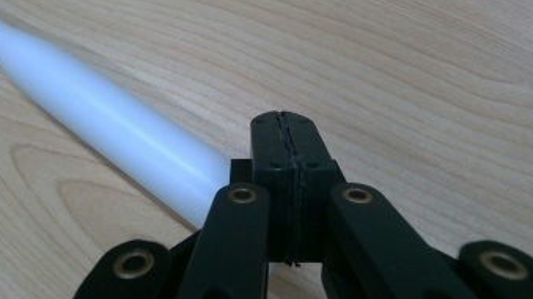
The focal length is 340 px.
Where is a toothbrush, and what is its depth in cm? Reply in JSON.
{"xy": [181, 169], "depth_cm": 9.8}
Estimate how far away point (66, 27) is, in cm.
16.9
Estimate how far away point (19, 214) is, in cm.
13.1
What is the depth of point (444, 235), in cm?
11.9
